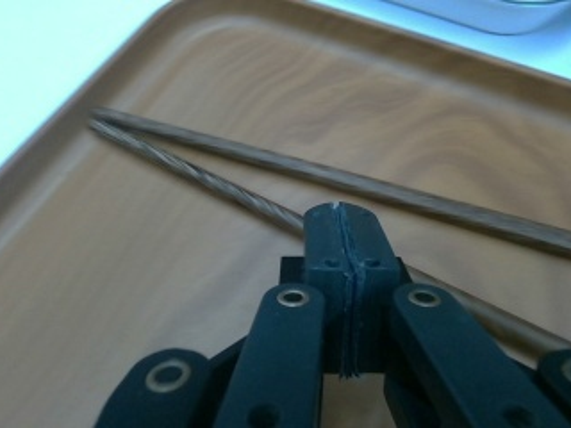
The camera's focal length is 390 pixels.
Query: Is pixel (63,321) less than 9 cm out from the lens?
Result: No
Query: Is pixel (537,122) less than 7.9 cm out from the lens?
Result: No
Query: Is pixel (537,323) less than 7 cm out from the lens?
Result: No
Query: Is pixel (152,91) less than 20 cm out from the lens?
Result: Yes
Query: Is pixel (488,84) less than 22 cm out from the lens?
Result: Yes
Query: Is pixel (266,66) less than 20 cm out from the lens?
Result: Yes
